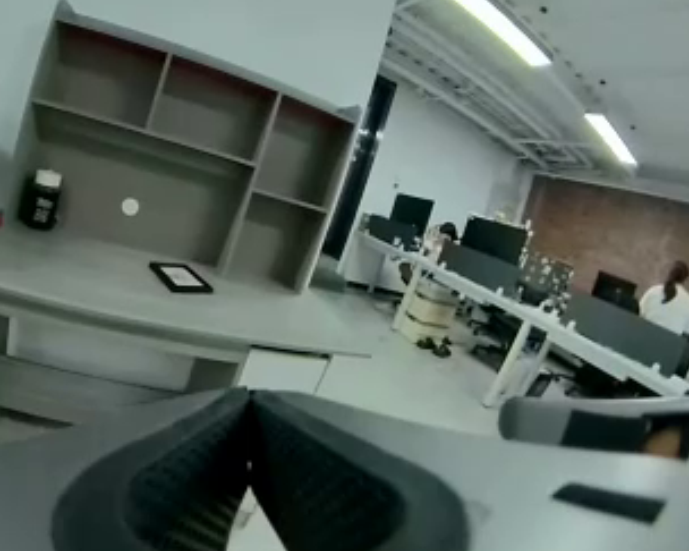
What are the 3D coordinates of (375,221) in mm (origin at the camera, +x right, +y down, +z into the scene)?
(378, -645, 4165)

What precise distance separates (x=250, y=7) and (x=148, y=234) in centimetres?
74.6

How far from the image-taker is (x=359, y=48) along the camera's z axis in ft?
3.265

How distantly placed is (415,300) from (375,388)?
4.609ft

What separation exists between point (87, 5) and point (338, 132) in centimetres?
82.9

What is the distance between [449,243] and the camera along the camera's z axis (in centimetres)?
322.3

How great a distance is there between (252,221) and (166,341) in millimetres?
528

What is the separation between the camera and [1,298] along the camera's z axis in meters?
0.401

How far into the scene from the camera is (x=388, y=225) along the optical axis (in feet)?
12.947

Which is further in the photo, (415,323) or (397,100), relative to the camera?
(397,100)

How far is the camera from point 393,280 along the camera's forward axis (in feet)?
15.556

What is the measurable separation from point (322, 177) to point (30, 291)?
2.810 ft

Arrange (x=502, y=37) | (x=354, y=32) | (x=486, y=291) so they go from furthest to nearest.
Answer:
(x=486, y=291) → (x=502, y=37) → (x=354, y=32)

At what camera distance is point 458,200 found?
5.068 m

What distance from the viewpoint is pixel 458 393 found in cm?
275.8

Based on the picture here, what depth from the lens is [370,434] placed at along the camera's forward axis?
8.6 centimetres

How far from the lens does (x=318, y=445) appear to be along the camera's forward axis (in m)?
0.084

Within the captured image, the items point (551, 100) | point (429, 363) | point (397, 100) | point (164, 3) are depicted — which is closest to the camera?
point (164, 3)

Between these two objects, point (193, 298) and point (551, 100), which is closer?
point (193, 298)

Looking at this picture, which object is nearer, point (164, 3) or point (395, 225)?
point (164, 3)

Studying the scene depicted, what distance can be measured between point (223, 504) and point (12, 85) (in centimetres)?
106.6

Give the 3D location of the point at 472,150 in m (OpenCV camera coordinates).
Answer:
(1.939, -1.753, 4.906)

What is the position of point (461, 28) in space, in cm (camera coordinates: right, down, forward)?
(116.9, -211.7, 264.8)
